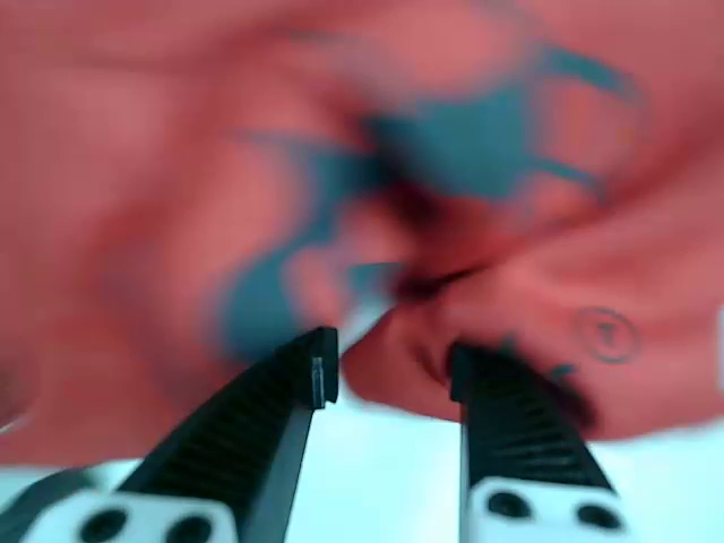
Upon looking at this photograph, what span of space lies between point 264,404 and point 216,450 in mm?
15

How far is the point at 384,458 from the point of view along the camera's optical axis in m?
0.167

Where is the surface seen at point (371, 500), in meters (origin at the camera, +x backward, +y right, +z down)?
(-0.173, 0.003, 0.078)

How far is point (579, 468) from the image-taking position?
0.273 ft

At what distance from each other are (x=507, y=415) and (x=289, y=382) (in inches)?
1.78

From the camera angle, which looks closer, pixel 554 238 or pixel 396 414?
pixel 554 238

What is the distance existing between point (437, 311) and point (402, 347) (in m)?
0.013

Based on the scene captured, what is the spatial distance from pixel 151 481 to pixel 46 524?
0.015m

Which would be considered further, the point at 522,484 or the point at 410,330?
the point at 410,330

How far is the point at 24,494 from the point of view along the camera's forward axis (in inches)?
7.00

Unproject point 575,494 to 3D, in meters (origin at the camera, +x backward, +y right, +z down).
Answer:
(-0.076, 0.031, 0.033)

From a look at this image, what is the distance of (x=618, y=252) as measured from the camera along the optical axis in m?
0.121

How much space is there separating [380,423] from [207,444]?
8.1 centimetres

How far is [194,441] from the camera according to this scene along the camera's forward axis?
3.59 inches

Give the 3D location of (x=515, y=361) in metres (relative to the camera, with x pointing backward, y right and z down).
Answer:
(-0.116, 0.035, 0.021)

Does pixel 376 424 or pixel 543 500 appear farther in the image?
pixel 376 424

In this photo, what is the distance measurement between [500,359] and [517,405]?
0.018 m

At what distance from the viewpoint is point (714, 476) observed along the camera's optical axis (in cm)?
16.1

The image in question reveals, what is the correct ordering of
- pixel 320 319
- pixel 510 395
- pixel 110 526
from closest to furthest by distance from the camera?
pixel 110 526 → pixel 510 395 → pixel 320 319

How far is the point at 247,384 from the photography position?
109 mm

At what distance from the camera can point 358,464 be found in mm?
168

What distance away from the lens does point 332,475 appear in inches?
6.71

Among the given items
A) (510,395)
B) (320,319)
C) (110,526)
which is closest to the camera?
(110,526)
